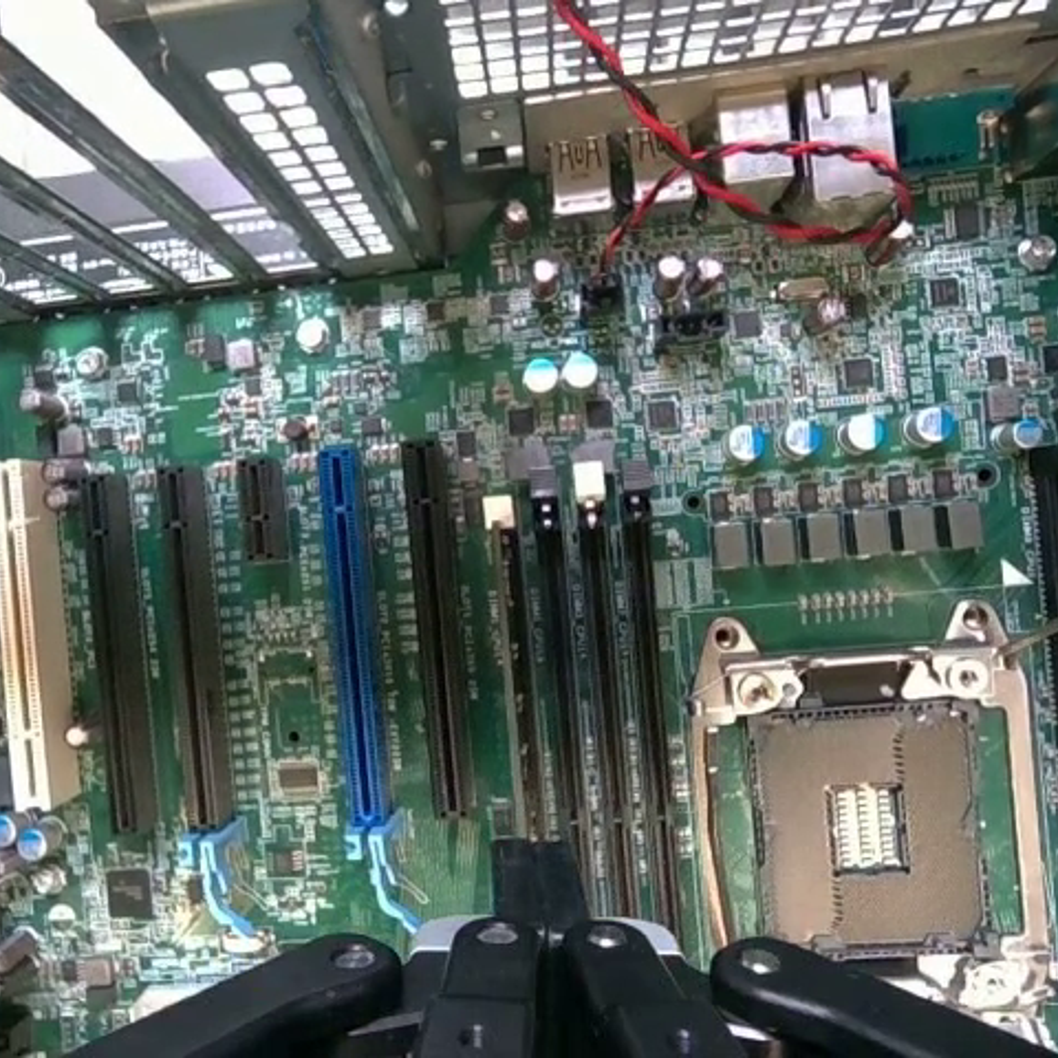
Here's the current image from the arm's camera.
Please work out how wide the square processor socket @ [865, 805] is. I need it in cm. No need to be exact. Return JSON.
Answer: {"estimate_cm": 5}
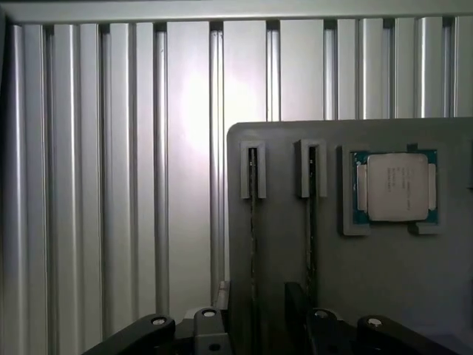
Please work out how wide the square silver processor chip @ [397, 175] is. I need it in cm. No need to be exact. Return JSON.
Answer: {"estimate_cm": 4}
